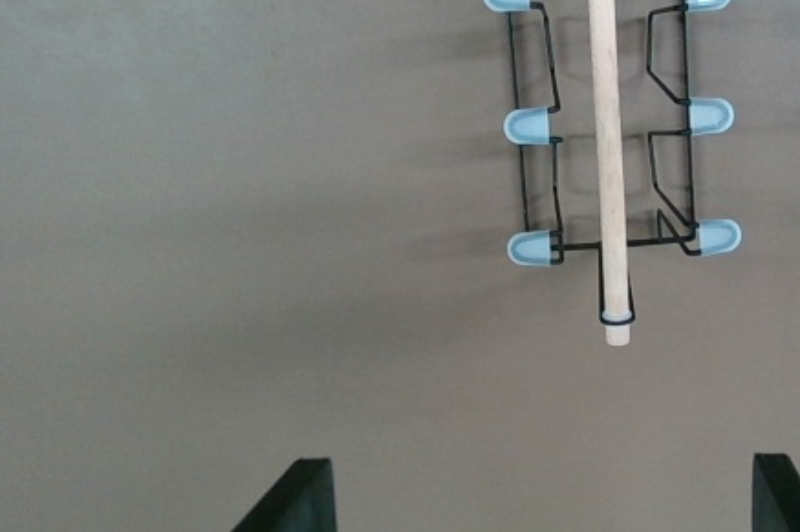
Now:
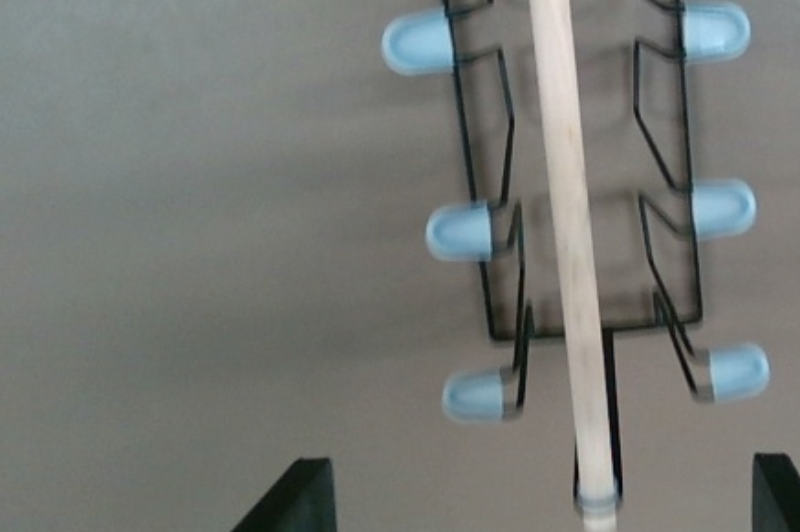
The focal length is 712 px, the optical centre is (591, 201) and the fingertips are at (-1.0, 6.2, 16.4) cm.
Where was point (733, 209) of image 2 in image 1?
[718, 116]
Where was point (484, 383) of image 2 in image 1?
[537, 237]
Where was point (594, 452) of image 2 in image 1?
[616, 283]
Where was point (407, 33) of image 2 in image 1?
out of view
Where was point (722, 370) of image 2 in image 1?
[707, 232]
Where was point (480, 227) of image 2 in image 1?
[542, 122]
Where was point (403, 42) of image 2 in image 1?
out of view
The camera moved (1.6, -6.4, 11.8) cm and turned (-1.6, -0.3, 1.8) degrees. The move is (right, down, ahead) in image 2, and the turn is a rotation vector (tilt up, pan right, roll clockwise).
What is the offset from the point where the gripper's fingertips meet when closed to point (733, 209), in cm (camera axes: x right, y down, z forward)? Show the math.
Same point in image 1: (718, 116)
Lens distortion: small
With the camera's turn undone = (718, 116) rotated by (1.6, 0.3, -1.8) degrees = (719, 92)
Parallax in y = 92 - 209 = -117 px
Pixels from centre = 92 - 201 = -109 px
Depth = (focal length * move down - pixels from centre * move ahead) / parallax = (712 * (-6.4) - (-109) * 11.8) / (-117) = (-4556.8 - (-1286.2)) / (-117) = -3270.6 / (-117) = 28.0 cm
Right of the camera = (x - centre x) * depth / focal length = (733 - 591) * 28.0 / 712 = 5.6 cm
Down from the camera = (y - centre y) * depth / focal length = (209 - 201) * 28.0 / 712 = 0.3 cm
From the fingertips = (right, down, depth) - fingertips = (5.6, 0.3, 28.0) - (-1.0, 6.2, 16.4) = (6.6, -5.9, 11.6) cm
Between the fingers? no
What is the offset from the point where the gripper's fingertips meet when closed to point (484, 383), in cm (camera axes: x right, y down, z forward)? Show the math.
Same point in image 1: (537, 237)
Lens distortion: small
With the camera's turn undone = (537, 237) rotated by (1.6, 0.3, -1.8) degrees = (542, 219)
Parallax in y = 219 - 383 = -164 px
Pixels from centre = 219 - 201 = 18 px
Depth = (focal length * move down - pixels from centre * move ahead) / parallax = (712 * (-6.4) - 18 * 11.8) / (-164) = (-4556.8 - 212.4) / (-164) = -4769.2 / (-164) = 29.1 cm
Right of the camera = (x - centre x) * depth / focal length = (484 - 591) * 29.1 / 712 = -4.4 cm
Down from the camera = (y - centre y) * depth / focal length = (383 - 201) * 29.1 / 712 = 7.4 cm
From the fingertips = (right, down, depth) - fingertips = (-4.4, 7.4, 29.1) - (-1.0, 6.2, 16.4) = (-3.4, 1.2, 12.7) cm
Between the fingers? no
